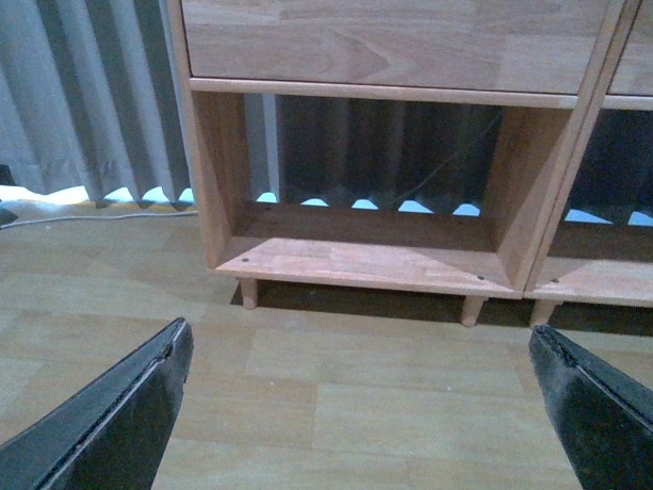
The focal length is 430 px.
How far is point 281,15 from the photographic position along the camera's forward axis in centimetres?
57.0

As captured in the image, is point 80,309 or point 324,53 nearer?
point 324,53

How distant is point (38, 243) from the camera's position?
3.571ft

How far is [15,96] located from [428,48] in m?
1.028

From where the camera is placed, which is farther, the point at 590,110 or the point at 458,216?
the point at 458,216

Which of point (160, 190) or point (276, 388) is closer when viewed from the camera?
point (276, 388)

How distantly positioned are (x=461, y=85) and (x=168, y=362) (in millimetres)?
605

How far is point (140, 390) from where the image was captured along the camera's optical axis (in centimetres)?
7.6

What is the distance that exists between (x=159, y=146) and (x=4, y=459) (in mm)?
1167

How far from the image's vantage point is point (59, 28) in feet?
3.171

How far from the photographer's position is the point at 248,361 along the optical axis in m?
0.788

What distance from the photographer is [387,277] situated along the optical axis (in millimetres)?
809

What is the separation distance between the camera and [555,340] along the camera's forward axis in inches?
3.72

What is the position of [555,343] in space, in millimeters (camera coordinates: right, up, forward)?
(51, -22, 94)

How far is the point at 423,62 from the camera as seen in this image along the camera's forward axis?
582 millimetres

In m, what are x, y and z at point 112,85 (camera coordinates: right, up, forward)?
(-0.517, 0.384, 1.015)

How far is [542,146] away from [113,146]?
3.339 feet
